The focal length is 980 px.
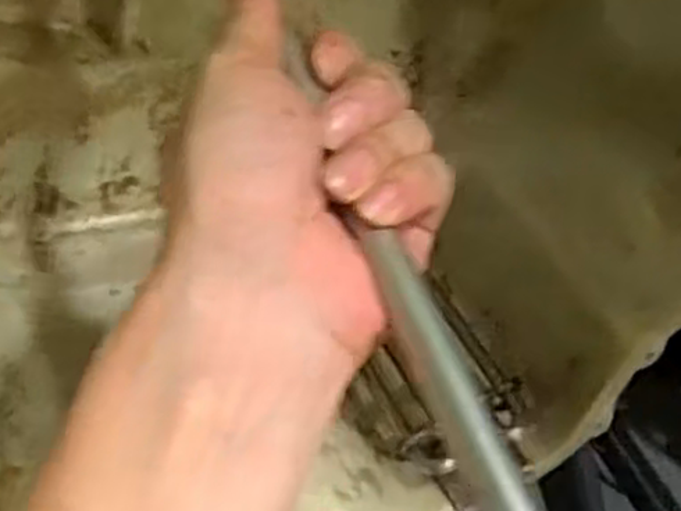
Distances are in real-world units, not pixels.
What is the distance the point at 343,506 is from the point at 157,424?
237 mm

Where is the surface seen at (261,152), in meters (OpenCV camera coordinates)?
(-0.020, -0.026, 0.251)

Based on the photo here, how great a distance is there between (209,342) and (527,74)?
0.37 m

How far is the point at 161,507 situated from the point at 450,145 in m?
0.39

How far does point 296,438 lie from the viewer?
0.801 ft

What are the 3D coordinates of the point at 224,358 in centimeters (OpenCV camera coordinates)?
(-2.8, 2.5, 23.7)

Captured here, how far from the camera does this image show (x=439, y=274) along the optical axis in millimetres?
599

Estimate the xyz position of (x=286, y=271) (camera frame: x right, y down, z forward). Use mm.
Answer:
(-13, 4, 244)

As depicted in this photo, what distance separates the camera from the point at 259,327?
240 mm

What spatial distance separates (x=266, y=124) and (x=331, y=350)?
60mm

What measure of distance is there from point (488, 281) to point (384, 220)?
310 millimetres

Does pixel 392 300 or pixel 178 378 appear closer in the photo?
pixel 178 378

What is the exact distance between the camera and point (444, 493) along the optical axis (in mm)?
482

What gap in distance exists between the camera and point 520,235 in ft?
1.80

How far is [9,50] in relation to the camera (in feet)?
1.56

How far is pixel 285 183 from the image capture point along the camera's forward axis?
0.25 metres

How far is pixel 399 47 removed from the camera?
58.2 cm

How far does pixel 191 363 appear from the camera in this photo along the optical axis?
23.6cm

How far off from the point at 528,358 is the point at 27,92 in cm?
29.3
